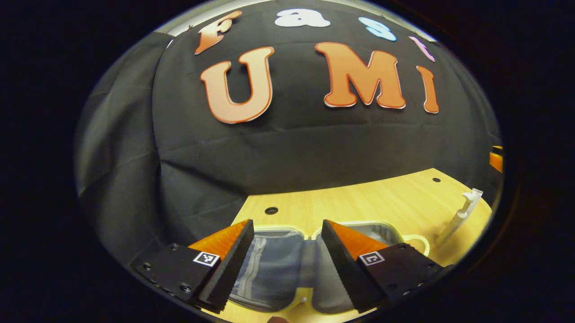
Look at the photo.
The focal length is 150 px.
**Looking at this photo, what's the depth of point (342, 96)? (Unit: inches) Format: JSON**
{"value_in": 17.7}

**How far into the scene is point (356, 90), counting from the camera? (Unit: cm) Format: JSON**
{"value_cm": 43.5}

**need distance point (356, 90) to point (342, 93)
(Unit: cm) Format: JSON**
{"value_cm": 6.2}

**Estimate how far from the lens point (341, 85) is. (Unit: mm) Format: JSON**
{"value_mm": 427}

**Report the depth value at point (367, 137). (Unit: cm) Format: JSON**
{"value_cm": 51.8}

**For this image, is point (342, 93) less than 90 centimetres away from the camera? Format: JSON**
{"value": true}

